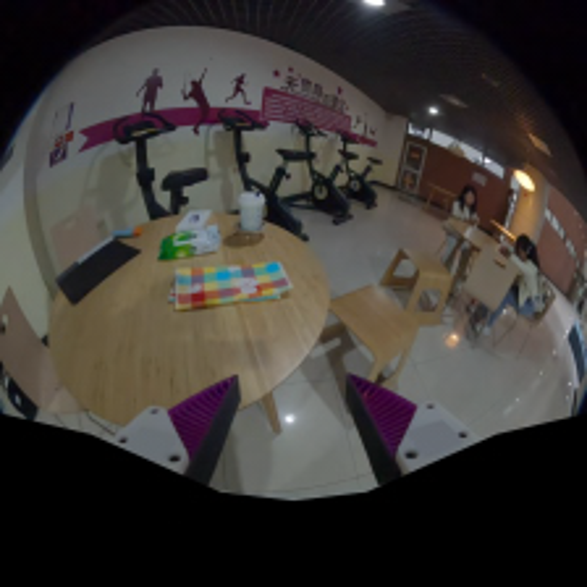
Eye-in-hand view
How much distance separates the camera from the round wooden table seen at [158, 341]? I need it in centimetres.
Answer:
40.2 centimetres
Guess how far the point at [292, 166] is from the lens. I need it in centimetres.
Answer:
326.4 centimetres
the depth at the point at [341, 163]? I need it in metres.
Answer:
3.021 metres
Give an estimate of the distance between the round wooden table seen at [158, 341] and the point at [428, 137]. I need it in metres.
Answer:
8.191 metres
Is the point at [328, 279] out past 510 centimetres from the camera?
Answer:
no
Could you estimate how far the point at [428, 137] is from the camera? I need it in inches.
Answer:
196.5 inches
